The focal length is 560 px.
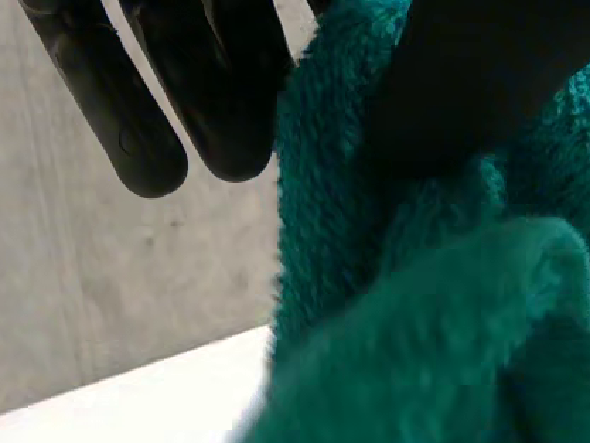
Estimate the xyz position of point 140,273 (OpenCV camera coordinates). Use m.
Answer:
(-0.194, 0.065, 0.708)

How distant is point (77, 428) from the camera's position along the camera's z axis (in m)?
0.57

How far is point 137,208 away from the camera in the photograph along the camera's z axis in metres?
0.70

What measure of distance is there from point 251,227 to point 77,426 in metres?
0.33

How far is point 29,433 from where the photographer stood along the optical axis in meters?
0.57

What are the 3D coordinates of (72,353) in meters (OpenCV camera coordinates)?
(-0.264, 0.156, 0.673)

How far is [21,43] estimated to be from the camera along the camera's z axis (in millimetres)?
619

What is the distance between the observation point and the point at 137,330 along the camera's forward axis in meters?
0.71

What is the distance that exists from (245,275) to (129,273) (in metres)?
0.16

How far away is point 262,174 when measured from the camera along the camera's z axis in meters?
0.79

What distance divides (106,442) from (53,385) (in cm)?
17.7

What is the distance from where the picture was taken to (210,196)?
749 mm

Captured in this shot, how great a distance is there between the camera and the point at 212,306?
2.496 ft

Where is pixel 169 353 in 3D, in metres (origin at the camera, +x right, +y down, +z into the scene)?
(-0.163, 0.170, 0.733)

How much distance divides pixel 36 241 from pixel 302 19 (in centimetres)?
47.4

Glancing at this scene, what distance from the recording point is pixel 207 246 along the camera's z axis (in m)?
0.75

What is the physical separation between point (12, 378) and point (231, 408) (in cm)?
27.3

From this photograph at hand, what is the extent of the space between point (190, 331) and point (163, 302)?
0.186ft
